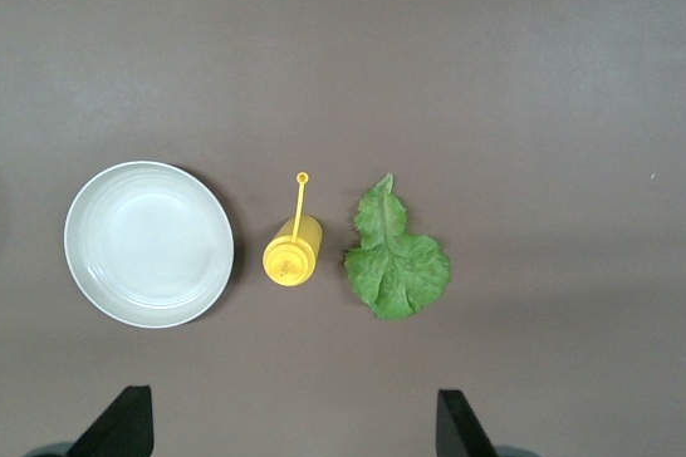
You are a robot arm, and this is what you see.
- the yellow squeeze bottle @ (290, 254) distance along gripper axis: 26.9 cm
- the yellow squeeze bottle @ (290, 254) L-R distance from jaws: Left 2.2 cm
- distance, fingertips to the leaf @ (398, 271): 42.0 cm
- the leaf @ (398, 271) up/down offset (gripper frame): Down 4.4 cm
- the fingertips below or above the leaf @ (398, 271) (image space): Below
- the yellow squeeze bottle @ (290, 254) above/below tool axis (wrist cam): Up 0.2 cm
